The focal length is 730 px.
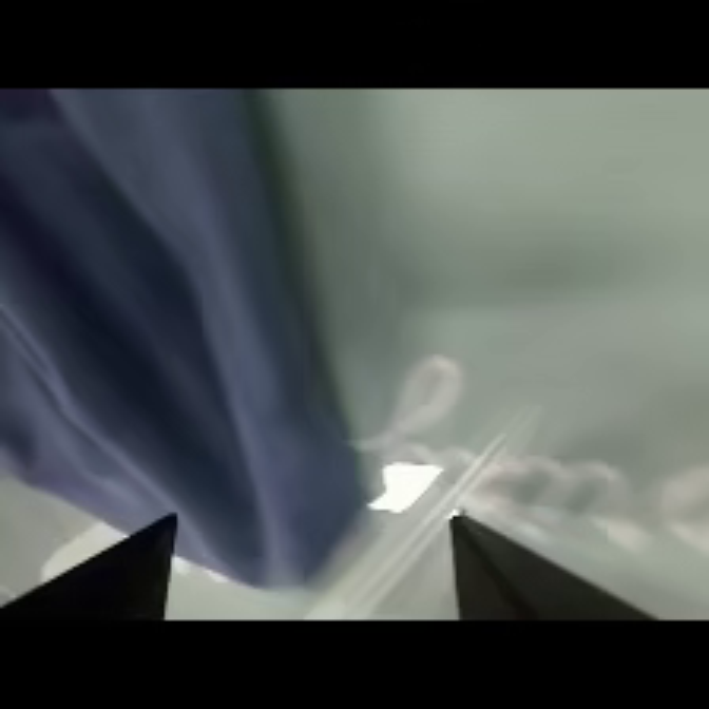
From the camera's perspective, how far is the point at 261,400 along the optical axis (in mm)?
202

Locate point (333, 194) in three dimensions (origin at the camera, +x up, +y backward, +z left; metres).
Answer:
(0.045, -0.164, -0.006)

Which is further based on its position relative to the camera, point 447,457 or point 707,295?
point 447,457

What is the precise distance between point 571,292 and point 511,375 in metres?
0.023

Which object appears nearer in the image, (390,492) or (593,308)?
(593,308)

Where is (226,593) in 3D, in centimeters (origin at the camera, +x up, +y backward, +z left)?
(-7.4, -26.8, 3.0)

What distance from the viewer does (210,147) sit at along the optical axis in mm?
173

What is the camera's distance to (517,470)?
167 millimetres

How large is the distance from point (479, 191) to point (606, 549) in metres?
0.084

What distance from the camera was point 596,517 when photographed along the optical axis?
0.527 feet

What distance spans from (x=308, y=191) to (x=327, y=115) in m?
0.018

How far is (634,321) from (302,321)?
8.0 centimetres

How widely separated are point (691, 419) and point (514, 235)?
0.049 m

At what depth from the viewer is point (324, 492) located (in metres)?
0.211

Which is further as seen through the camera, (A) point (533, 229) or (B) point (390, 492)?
(B) point (390, 492)

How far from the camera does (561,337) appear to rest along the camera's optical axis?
14.7 cm

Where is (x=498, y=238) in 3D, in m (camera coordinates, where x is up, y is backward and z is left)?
(0.031, -0.145, -0.038)

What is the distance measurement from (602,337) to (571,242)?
0.020m

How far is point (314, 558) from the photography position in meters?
0.225

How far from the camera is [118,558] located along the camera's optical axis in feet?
0.525

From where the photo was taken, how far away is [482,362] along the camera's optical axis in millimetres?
159
